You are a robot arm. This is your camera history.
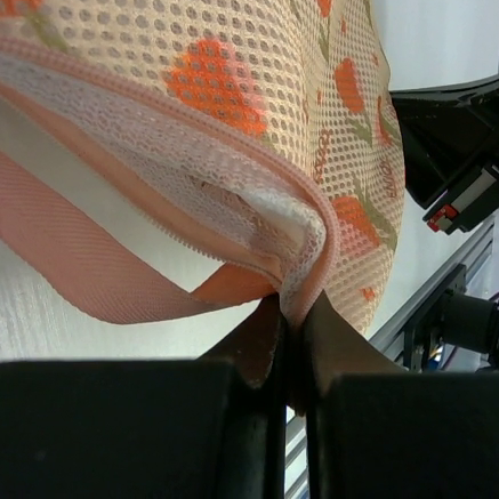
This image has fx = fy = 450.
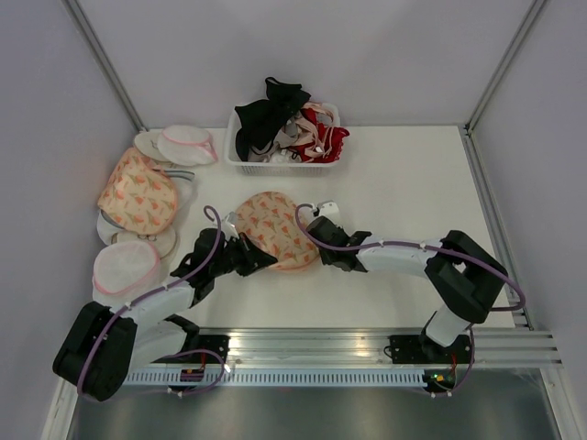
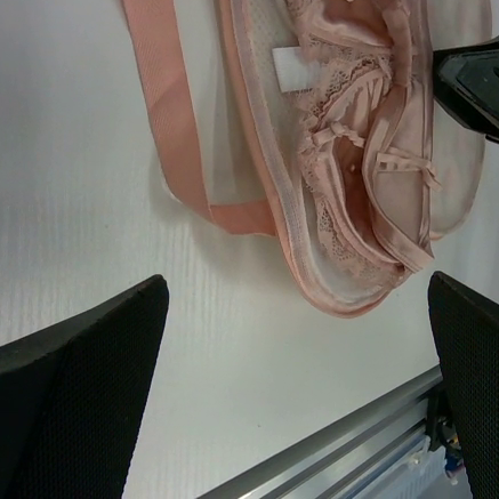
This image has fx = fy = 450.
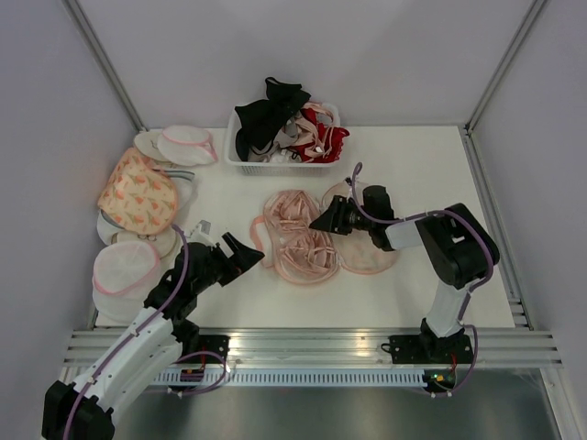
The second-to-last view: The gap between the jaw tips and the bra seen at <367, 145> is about 14.0 centimeters.
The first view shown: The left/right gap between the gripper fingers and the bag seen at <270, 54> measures 0.5 centimeters to the left.
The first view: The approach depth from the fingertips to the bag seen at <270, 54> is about 1.7 centimeters.
